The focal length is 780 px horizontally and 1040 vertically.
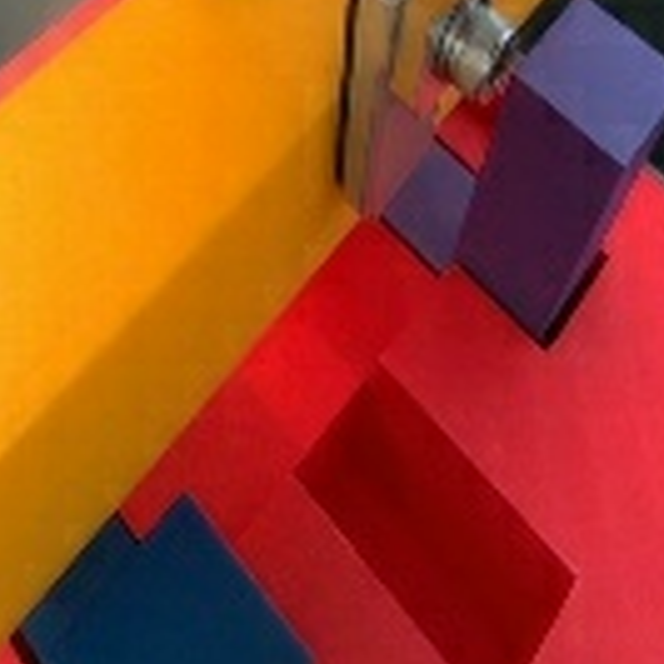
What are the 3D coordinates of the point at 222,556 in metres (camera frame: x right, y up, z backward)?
(-0.018, -0.028, -0.130)

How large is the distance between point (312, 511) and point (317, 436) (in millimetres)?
23

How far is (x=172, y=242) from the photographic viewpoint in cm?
10.7

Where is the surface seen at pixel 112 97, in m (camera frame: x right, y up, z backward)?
(-0.034, 0.027, -0.116)

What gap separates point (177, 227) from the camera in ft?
0.355

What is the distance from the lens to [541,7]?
32.2 cm

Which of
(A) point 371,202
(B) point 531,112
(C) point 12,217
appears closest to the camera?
(C) point 12,217

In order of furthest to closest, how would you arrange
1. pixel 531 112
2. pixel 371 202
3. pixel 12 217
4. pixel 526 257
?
pixel 526 257, pixel 531 112, pixel 371 202, pixel 12 217

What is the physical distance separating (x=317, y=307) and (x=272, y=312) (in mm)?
85

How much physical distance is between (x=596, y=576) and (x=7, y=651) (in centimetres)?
14.0

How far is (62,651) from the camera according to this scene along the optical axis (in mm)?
122

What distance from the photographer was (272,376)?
21.7cm

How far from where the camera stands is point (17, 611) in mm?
116

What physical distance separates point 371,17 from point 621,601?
133 mm

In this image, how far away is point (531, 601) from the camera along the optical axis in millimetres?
215

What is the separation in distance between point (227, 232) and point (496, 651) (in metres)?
0.156

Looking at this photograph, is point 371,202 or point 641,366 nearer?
point 371,202

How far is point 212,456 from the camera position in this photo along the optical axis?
206 mm

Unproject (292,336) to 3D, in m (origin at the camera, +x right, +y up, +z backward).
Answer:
(-0.012, -0.001, -0.222)

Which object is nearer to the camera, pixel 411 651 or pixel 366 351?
pixel 411 651

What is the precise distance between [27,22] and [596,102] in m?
0.239

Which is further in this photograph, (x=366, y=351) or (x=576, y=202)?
(x=366, y=351)

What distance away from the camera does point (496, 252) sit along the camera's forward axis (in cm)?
21.3
